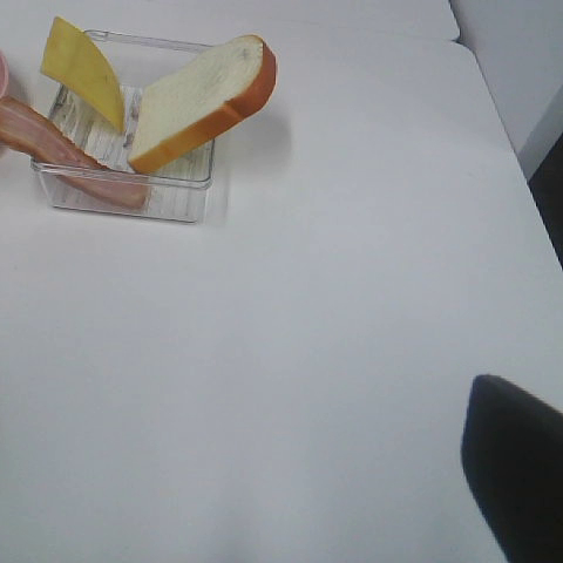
Query: Please give the horizontal and the vertical move that line up the jaws with the yellow cheese slice at (74, 61). Report lengths in inches.
Result: left 4.9 inches, then up 2.0 inches
Query: How should I move — left/right, up/down — so the gripper aims at the reddish-brown bacon strip? Report lengths in inches.
Result: left 5.5 inches, then up 0.3 inches
Query: The bread slice at (228, 82) within 7 inches of the fingers' ends?
Result: nope
Query: How far ahead, along the approach direction, is the reddish-brown bacon strip from the gripper fingers? Report lengths in inches.
Result: 12.7 inches
Query: Tell me the along-axis distance from the gripper's tips to the yellow cheese slice at (74, 61). Report lengths in inches.
Result: 16.5 inches
